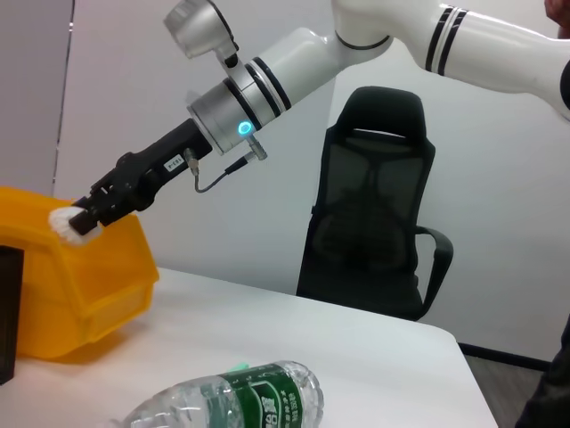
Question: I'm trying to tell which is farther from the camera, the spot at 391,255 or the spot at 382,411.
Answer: The spot at 391,255

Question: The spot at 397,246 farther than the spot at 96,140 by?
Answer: 1.46 m

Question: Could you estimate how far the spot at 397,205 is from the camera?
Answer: 2.28 m

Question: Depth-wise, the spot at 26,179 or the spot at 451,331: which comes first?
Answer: The spot at 26,179

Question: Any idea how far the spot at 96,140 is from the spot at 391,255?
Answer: 1.66 m

